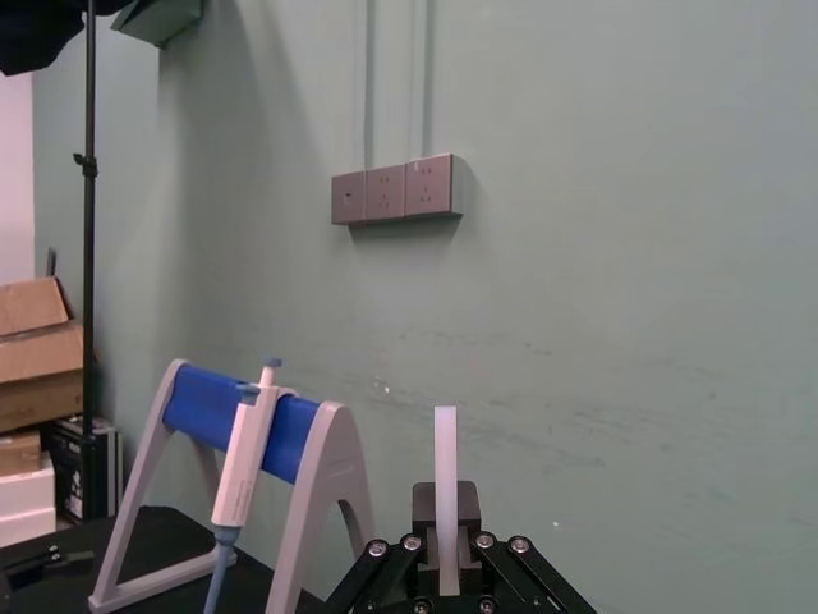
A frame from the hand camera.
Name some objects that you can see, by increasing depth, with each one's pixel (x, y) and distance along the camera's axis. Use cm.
1. white pipette: [247, 445], 42.9 cm
2. pink wall socket: [430, 181], 76.3 cm
3. pink wall socket: [385, 195], 81.9 cm
4. pink wall socket: [348, 191], 87.4 cm
5. black box: [90, 488], 107.4 cm
6. white box: [35, 491], 142.9 cm
7. cardboard box: [19, 452], 144.7 cm
8. cardboard box: [40, 369], 151.7 cm
9. cardboard box: [31, 305], 154.6 cm

